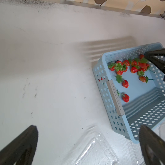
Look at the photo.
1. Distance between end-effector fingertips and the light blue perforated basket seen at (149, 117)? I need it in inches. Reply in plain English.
The straight-line distance between the gripper tips and the light blue perforated basket seen at (149, 117) is 11.6 inches.
